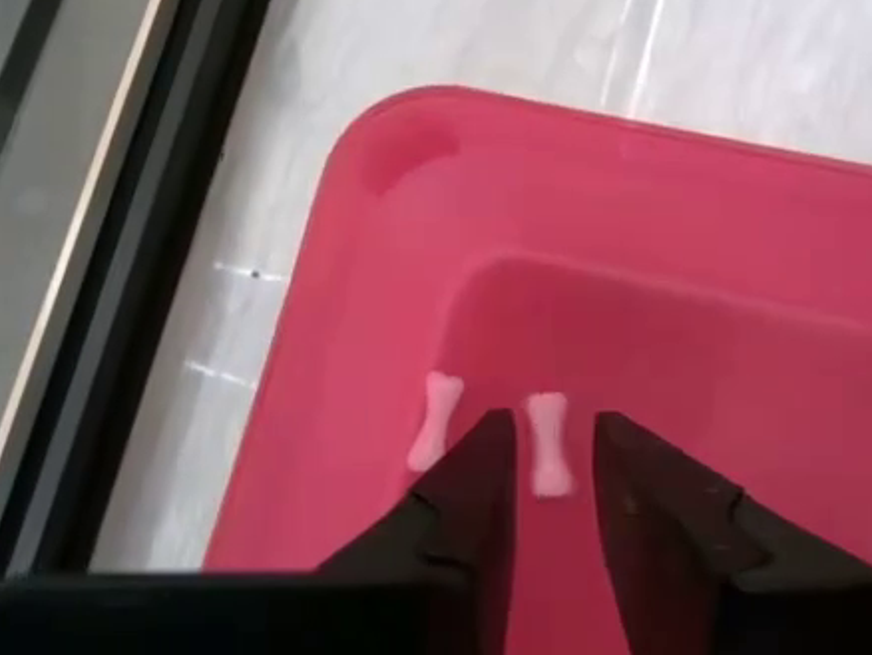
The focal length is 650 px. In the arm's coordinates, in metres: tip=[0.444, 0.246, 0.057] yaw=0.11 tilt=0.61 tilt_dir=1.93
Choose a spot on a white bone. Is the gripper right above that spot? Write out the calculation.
White bone: at (546, 403)
Going straight down, the gripper lands at: (574, 452)
Offset right in the picture ≈ -0.007 m
Offset up in the picture ≈ 0.012 m
Picture right, in the arm's axes = (cos(yaw), sin(yaw)) = (cos(0.11), sin(0.11)) = (0.994, 0.110)
Picture up, in the arm's axes = (-sin(yaw), cos(yaw)) = (-0.110, 0.994)
Move = offset right × picture right + offset up × picture up = -0.007 × (0.994, 0.110) + 0.012 × (-0.110, 0.994) = (-0.008, 0.011) m
New position = tip + move = (0.444, 0.246) + (-0.008, 0.011) = (0.436, 0.257) m
Length of the move = √((-0.008)² + 0.011²) = 0.014 m
Lined up (within 0.02 m)? 0.014 < 0.02, so yes
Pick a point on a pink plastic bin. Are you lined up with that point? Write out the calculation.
Pink plastic bin: at (847, 321)
Going straight down, the gripper lands at: (574, 452)
Offset right in the picture ≈ 0.064 m
Offset up in the picture ≈ 0.029 m
Picture right, in the arm's axes = (cos(yaw), sin(yaw)) = (cos(0.11), sin(0.11)) = (0.994, 0.110)
Picture up, in the arm's axes = (-sin(yaw), cos(yaw)) = (-0.110, 0.994)
Move = offset right × picture right + offset up × picture up = 0.064 × (0.994, 0.110) + 0.029 × (-0.110, 0.994) = (0.060, 0.036) m
New position = tip + move = (0.444, 0.246) + (0.060, 0.036) = (0.504, 0.282) m
Length of the move = √(0.060² + 0.036²) = 0.070 m
Lined up (within 0.02 m)? 0.070 ≥ 0.02, so no
